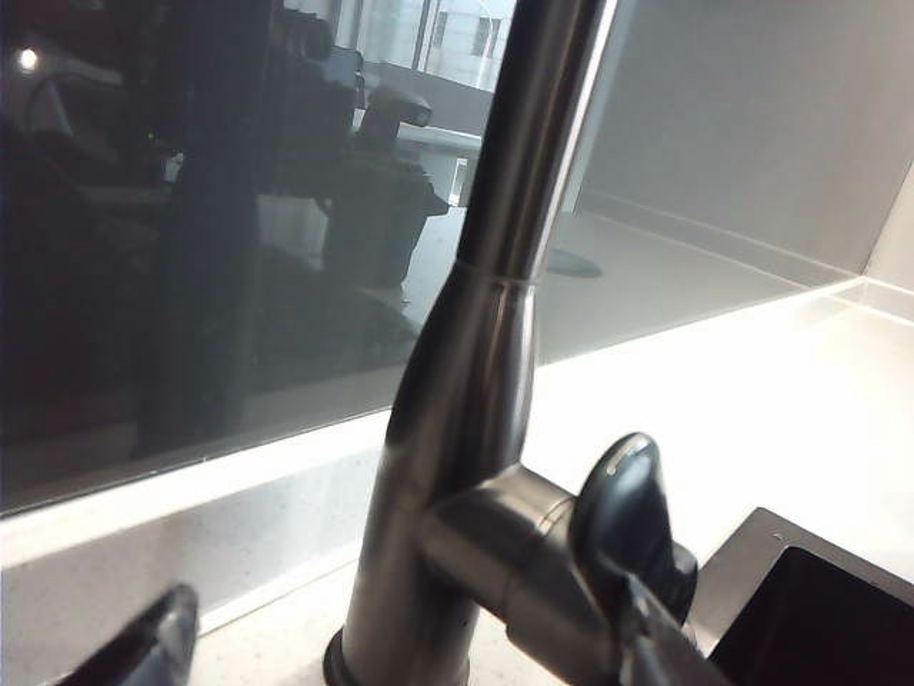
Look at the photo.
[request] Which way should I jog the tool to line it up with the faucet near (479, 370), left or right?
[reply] right
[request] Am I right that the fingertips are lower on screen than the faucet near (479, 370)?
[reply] yes
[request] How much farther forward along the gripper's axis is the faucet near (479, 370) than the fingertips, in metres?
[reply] 0.081 metres
